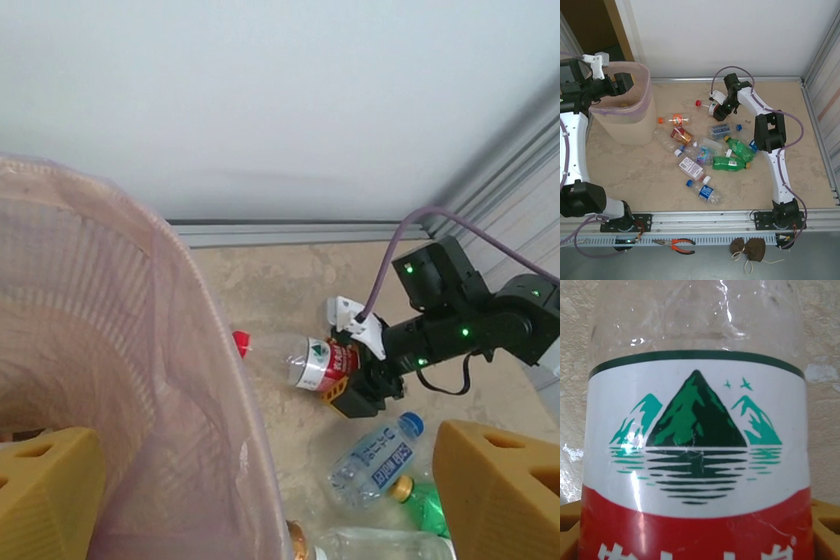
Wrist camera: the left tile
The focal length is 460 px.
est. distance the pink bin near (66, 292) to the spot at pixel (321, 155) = 0.571 meters
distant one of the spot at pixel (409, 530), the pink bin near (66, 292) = The spot at pixel (409, 530)
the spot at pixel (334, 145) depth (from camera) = 0.733 meters
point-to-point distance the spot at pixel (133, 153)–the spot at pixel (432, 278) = 0.400 meters
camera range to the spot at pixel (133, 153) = 0.585 meters
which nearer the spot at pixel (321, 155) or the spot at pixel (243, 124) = The spot at pixel (243, 124)
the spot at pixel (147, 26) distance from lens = 0.455 meters
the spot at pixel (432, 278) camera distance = 0.476 meters
